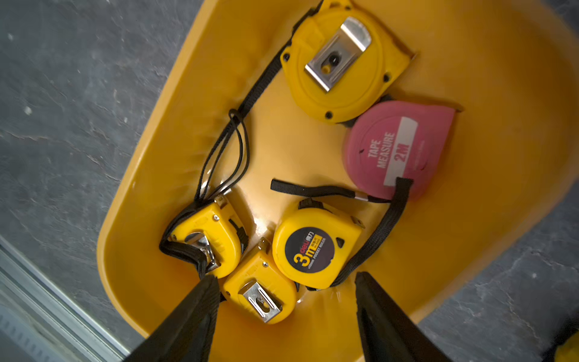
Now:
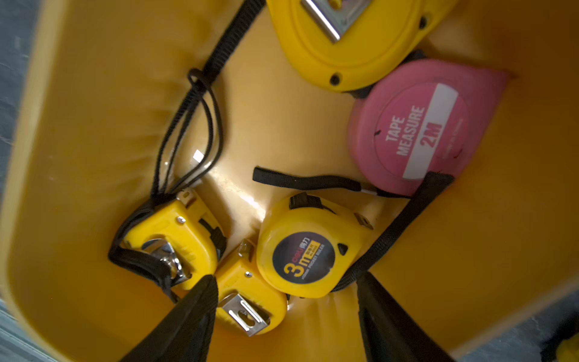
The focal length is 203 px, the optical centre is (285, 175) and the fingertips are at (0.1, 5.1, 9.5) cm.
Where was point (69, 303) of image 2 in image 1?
[133, 277]
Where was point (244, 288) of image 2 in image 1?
[261, 277]
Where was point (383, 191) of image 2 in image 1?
[370, 196]
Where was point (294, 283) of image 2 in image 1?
[302, 272]
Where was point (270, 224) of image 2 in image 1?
[283, 221]
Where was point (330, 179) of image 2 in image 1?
[330, 188]
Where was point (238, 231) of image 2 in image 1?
[258, 231]
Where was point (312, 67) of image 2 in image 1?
[312, 107]
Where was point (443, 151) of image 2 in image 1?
[412, 164]
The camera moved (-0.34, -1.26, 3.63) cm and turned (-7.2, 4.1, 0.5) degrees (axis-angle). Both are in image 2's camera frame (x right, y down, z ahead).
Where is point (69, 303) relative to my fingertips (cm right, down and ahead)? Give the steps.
In image 1: (133, 277)
Lens distortion: small
Without the rotation = (133, 277) rotated by (7.2, -4.1, -0.5) degrees = (119, 253)
Disparity in x = 119 - 69 = 50 px
Pixels from centre = 119 - 285 = -166 px
Depth = (focal length * move right - pixels from centre * move ahead) / disparity = (203 * (-0.34) - (-166) * 3.63) / 50 = (-69.02 - (-602.58)) / 50 = 533.56 / 50 = 10.7 cm
Right of the camera ≈ -11.4 cm
Down from the camera ≈ 6.3 cm
Offset = (right, down, depth) - fingertips = (-11.4, 6.3, 10.7) - (0.1, 5.1, 9.5) = (-11.5, 1.2, 1.2) cm
If I closed now, would that point be between the fingertips? no
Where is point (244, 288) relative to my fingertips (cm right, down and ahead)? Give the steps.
In image 1: (261, 277)
Lens distortion: small
Without the rotation = (261, 277) rotated by (7.2, -4.1, -0.5) degrees = (249, 248)
Disparity in y = 248 - 288 = -40 px
Pixels from centre = 248 - 175 = 73 px
Depth = (focal length * move down - pixels from centre * move ahead) / disparity = (203 * (-1.26) - 73 * 3.63) / (-40) = (-255.78 - 264.99) / (-40) = -520.77 / (-40) = 13.0 cm
Right of the camera ≈ -2.6 cm
Down from the camera ≈ 6.8 cm
Offset = (right, down, depth) - fingertips = (-2.6, 6.8, 13.0) - (0.1, 5.1, 9.5) = (-2.7, 1.7, 3.5) cm
If I closed now, would that point be between the fingertips? no
